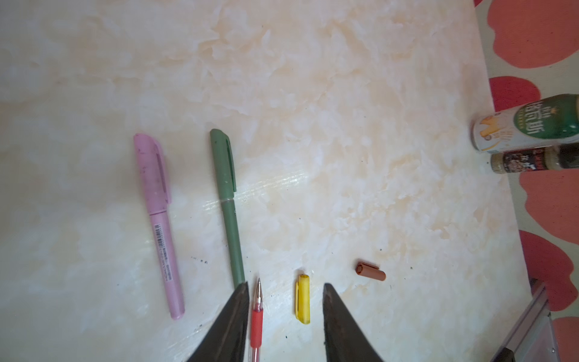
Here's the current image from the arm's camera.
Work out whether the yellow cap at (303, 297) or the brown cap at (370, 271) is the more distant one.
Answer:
The brown cap.
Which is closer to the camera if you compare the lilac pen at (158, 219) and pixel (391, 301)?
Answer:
That would be the lilac pen at (158, 219).
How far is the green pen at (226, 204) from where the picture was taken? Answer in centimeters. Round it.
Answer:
Approximately 18 cm.
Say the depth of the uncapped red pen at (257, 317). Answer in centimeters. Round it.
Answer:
Somewhere near 18 cm.
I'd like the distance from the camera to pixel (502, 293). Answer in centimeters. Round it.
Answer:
The depth is 38 cm.
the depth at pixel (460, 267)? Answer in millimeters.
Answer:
334 mm.
